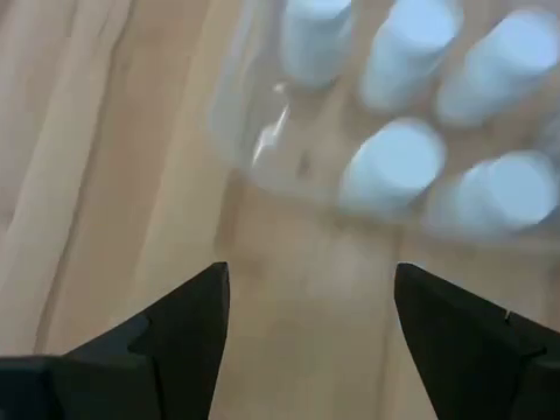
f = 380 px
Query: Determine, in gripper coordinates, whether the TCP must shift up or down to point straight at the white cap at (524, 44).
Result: Up
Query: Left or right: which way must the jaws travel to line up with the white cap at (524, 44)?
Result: Right
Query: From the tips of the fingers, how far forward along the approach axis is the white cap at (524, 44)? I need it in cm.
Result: Roughly 11.9 cm
